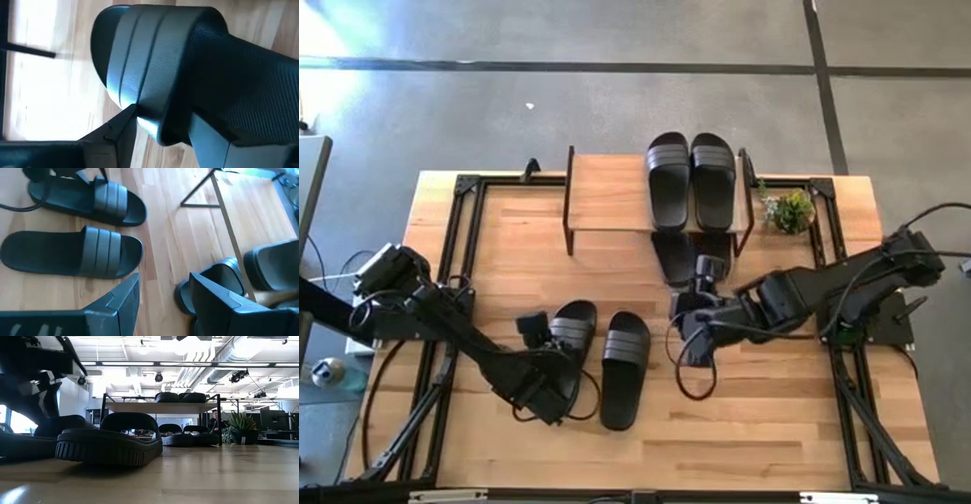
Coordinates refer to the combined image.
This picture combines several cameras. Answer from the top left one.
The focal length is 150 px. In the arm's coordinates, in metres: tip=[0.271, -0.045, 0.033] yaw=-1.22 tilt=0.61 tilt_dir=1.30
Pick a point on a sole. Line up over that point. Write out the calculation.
Sole: pixel (252, 88)
Where the gripper would land: (164, 111)
Error right in the image: about 0.054 m
Error up in the image: about 0.016 m
Image right, in the arm's axes = (cos(yaw), sin(yaw)) = (cos(-1.22), sin(-1.22)) = (0.344, -0.939)
Image up, in the arm's axes = (-sin(yaw), cos(yaw)) = (0.939, 0.344)
Move = error right * image right + error up * image up = 0.054 * (0.344, -0.939) + 0.016 * (0.939, 0.344) = (0.034, -0.045) m
New position = tip + move = (0.271, -0.045) + (0.034, -0.045) = (0.305, -0.090) m
Length of the move = sqrt(0.034^2 + (-0.045)^2) = 0.056 m
Lined up already (within 0.02 m)? 0.056 >= 0.02, so no
